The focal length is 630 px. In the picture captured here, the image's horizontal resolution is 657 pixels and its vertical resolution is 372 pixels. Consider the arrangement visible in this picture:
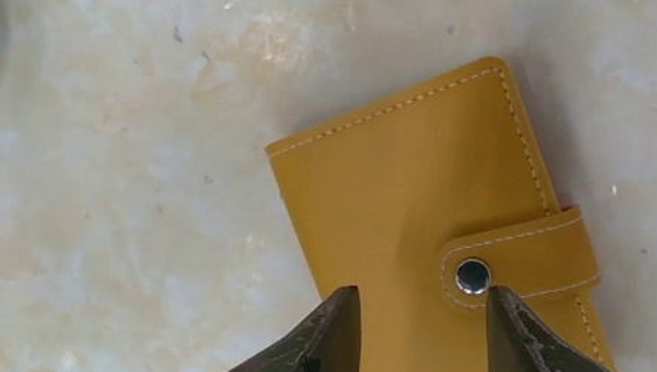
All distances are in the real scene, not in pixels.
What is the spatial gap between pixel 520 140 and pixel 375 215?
0.147ft

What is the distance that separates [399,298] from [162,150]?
0.095 m

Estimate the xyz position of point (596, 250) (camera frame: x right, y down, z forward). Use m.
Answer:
(0.075, 0.018, 0.168)

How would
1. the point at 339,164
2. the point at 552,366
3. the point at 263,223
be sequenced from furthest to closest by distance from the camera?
1. the point at 263,223
2. the point at 339,164
3. the point at 552,366

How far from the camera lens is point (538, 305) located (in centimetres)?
15.9

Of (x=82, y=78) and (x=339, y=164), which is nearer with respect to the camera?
(x=339, y=164)

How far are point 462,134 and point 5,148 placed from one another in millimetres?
171

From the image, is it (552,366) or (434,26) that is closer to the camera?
(552,366)

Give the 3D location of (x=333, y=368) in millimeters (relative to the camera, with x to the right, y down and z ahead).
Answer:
(1, 30, 104)

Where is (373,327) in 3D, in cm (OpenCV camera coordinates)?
(1.3, 4.1, 18.1)

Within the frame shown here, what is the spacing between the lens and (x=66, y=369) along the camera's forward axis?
0.259 meters

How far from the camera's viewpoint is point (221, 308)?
0.224 meters

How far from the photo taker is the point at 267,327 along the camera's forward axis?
21.8 centimetres

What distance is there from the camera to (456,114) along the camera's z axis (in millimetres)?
160

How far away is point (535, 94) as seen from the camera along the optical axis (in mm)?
167

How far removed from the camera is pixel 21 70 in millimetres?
237

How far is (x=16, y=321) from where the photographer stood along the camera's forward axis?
26.4 cm

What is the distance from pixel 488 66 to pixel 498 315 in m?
0.067

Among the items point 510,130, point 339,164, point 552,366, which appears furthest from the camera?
point 339,164

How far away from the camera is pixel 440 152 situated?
16.4 centimetres

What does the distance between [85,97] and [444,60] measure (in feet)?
0.406

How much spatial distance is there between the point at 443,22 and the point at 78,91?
0.417ft
